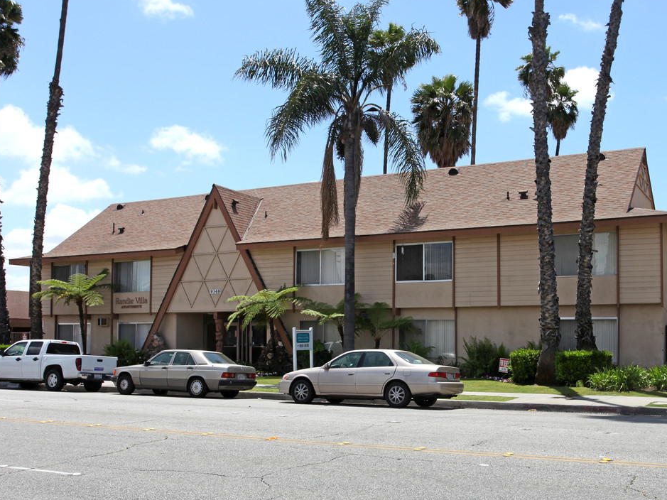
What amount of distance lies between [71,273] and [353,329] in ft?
50.7

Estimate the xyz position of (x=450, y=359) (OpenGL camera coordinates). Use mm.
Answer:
(3793, -3528, -24903)

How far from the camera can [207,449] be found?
10.0 m

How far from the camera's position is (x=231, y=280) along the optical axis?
2888 centimetres

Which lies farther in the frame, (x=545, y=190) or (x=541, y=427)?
(x=545, y=190)

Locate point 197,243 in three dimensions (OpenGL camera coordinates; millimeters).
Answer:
(-5193, 230, -29646)

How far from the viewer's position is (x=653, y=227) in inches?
860

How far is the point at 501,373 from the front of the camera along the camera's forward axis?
22910 millimetres

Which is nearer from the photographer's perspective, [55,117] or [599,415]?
[599,415]

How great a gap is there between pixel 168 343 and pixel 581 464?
2367 centimetres

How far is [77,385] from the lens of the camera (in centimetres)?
2469

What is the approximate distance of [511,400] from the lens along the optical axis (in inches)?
677

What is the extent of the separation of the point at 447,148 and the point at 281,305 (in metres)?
17.9

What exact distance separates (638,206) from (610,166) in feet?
5.17

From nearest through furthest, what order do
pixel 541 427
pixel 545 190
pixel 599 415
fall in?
pixel 541 427
pixel 599 415
pixel 545 190

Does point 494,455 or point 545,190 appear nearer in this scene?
point 494,455

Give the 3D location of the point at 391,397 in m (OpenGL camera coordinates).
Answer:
(1.26, -3.21, -16.82)

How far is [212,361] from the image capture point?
68.2ft

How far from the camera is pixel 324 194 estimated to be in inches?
916

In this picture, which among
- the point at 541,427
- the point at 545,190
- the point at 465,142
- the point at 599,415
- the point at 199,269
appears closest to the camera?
the point at 541,427

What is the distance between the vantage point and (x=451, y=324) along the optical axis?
25.1 metres

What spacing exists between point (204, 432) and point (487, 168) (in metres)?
18.6

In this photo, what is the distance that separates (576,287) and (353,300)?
6.68m
